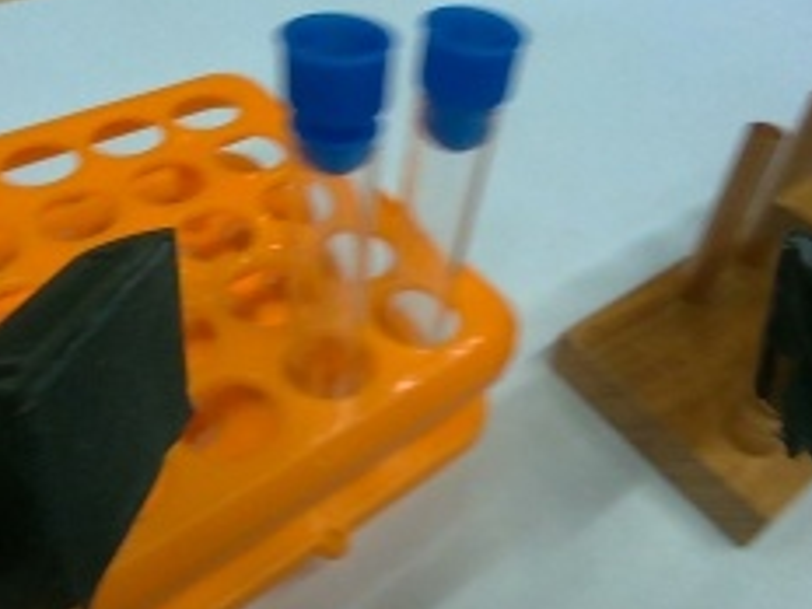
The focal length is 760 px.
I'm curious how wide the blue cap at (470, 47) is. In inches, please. About 0.5 inches.
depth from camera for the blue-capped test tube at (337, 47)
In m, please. About 0.108 meters.
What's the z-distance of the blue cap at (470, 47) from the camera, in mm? About 115 millimeters.
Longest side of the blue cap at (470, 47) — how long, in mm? About 22 millimeters.
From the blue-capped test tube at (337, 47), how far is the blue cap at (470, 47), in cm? About 2.1 centimeters.
